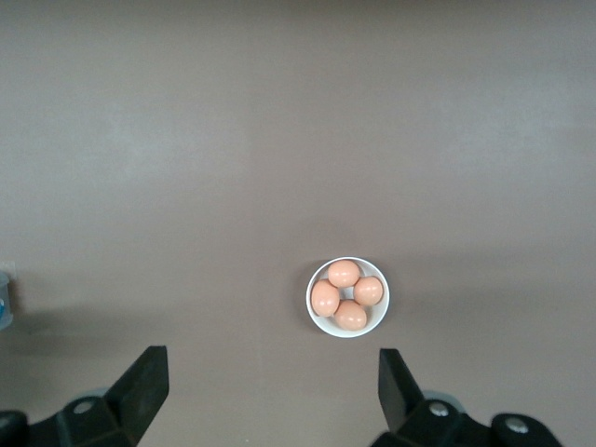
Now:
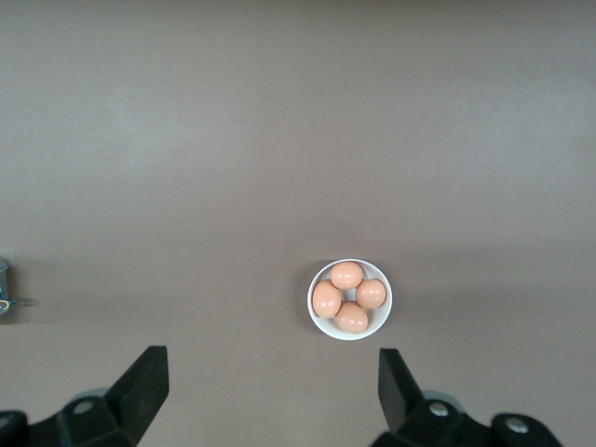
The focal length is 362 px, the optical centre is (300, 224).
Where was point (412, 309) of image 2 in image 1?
[409, 305]
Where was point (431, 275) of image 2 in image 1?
[427, 270]
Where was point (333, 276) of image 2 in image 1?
[331, 274]
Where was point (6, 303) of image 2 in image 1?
[10, 316]
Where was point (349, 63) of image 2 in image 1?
[337, 68]
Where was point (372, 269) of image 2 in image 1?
[368, 267]
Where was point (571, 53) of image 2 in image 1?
[549, 50]
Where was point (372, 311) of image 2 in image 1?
[370, 308]
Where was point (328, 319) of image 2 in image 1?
[327, 318]
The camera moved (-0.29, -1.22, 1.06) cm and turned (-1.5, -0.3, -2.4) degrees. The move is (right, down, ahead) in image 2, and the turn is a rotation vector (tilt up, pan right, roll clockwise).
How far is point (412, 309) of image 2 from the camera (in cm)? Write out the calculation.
Same point in image 1: (409, 305)
Lens distortion: small
With the camera's turn undone = (409, 305) rotated by (1.5, 0.3, 2.4) degrees = (407, 300)
Disparity in y = 300 - 309 = -9 px, too small to triangulate
Depth ≈ 55.4 cm
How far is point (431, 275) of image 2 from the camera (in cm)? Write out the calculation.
Same point in image 1: (427, 270)
Lens distortion: small
With the camera's turn undone = (427, 270) rotated by (1.5, 0.3, 2.4) degrees = (427, 266)
Disparity in y = 266 - 275 = -9 px, too small to triangulate
Depth ≈ 54.7 cm
